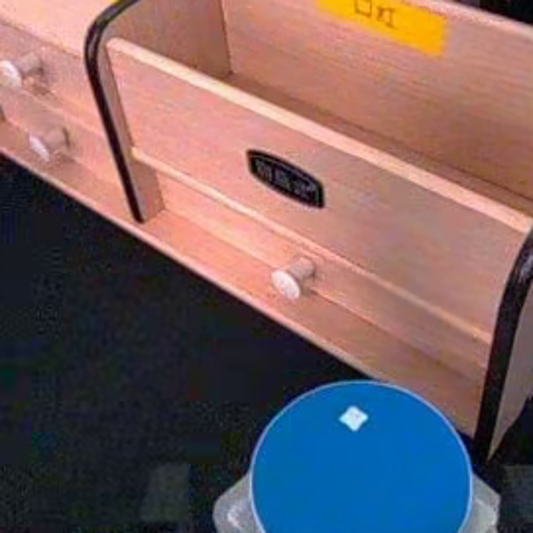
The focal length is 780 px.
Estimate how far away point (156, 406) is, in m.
0.267
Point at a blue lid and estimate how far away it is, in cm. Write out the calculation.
Location: (360, 478)
Edges: (252, 484), (471, 484)
Span in the image = 471 - 252 = 219 px
Real span: about 5.0 cm
Distance from the camera = focal length * real span / span in the image = 780 * 5.0 / 219 = 17.8 cm
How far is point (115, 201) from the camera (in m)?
0.327
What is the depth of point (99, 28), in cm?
25.8
